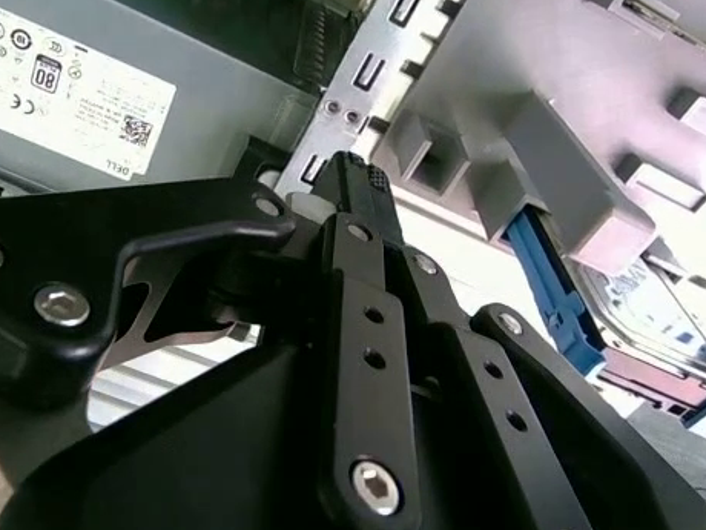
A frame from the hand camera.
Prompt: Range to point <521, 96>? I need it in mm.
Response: Close to 363 mm.

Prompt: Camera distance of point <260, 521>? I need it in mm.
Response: 64 mm, roughly.

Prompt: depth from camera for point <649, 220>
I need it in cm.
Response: I'd estimate 25.6 cm.

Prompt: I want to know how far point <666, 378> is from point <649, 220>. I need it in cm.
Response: Looks like 7.9 cm.

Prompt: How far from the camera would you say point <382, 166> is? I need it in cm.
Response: Approximately 38.9 cm.

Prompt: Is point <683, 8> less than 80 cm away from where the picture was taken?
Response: yep

